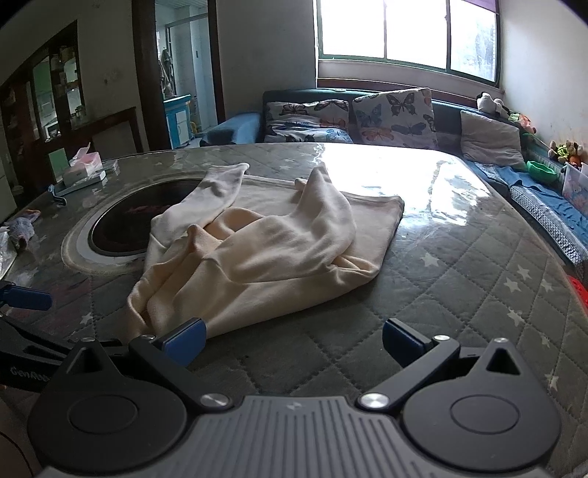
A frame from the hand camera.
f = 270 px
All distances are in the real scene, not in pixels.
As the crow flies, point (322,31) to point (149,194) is 273 cm.
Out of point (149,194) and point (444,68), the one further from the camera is point (444,68).
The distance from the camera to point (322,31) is 202 cm.
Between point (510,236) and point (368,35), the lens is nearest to point (510,236).
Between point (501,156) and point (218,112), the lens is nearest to point (501,156).
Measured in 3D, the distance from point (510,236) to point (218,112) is 237 cm.
